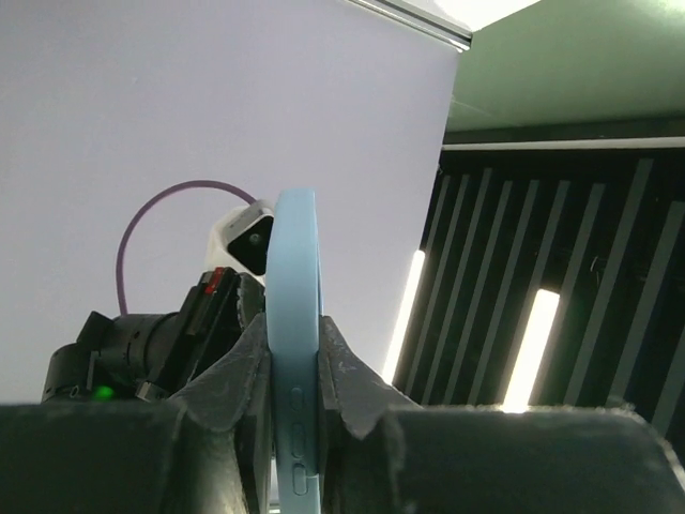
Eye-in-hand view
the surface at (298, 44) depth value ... 81 cm.
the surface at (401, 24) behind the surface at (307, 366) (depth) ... 78 cm.
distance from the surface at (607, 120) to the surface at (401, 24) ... 127 cm.
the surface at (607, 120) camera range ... 181 cm.
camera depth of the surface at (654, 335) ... 168 cm.
